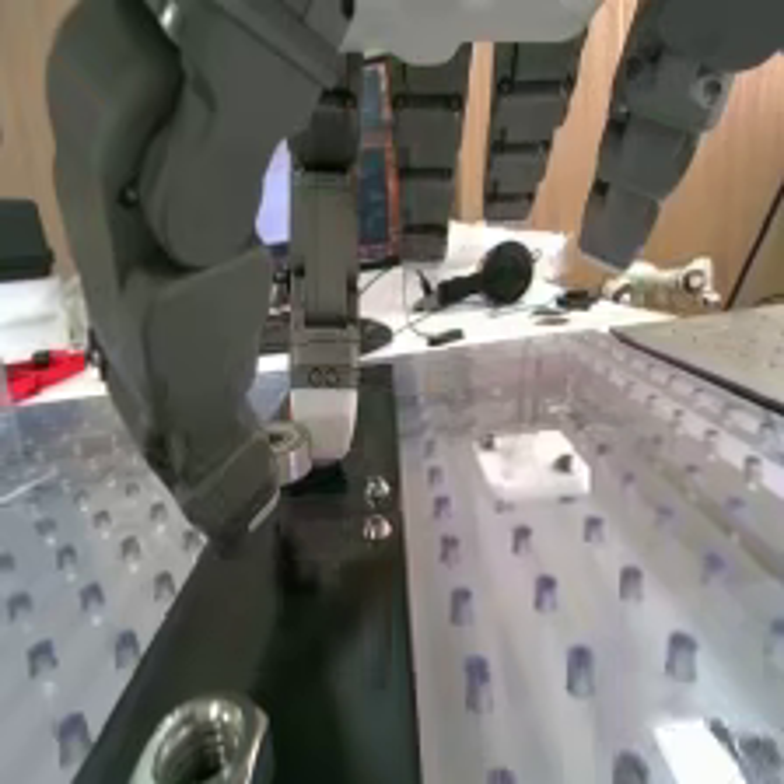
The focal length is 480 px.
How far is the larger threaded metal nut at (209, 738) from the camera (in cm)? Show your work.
Real size ~ 1.9 cm
Opposite edges: (152, 738), (271, 738)
Size in pixels = 271 - 152 = 119 px
Depth = focal length * real size / size in pixels = 480 * 1.9 / 119 = 7.7 cm
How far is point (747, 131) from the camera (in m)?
2.500
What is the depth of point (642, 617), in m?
0.124
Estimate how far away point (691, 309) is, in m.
2.672
